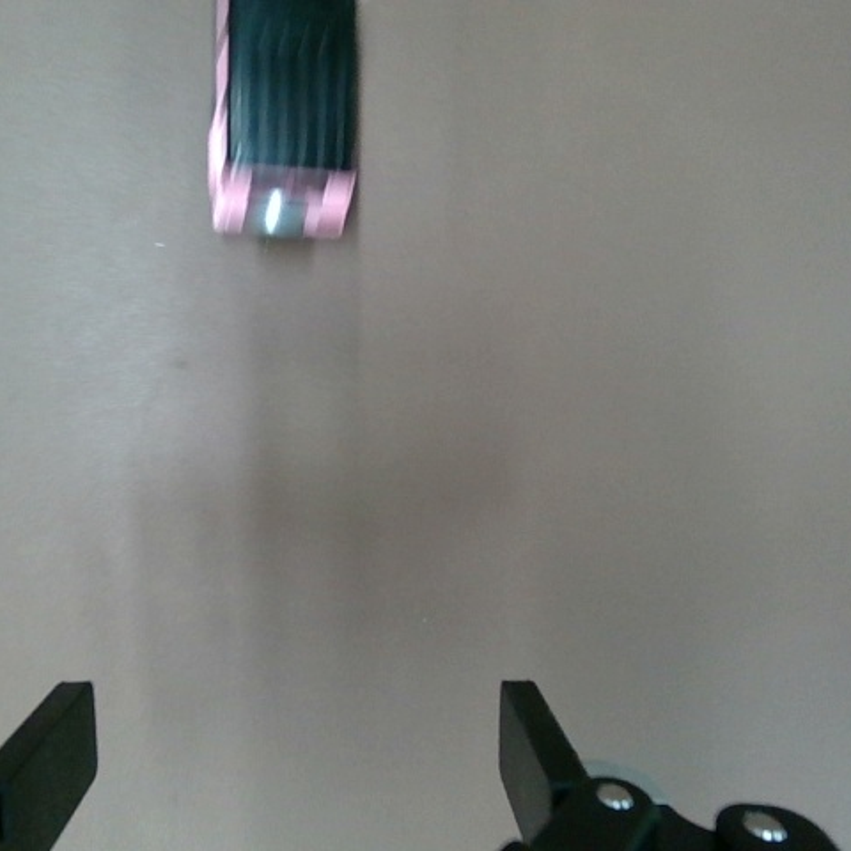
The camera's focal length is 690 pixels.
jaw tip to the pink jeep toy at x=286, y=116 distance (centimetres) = 19.6
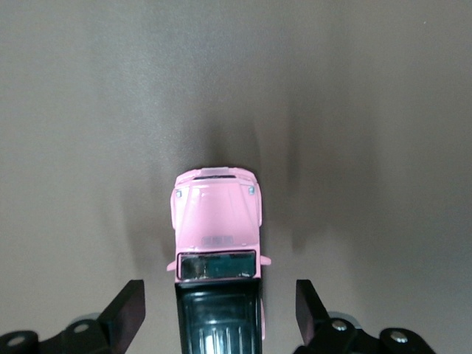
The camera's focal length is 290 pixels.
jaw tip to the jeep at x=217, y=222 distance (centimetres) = 4.8
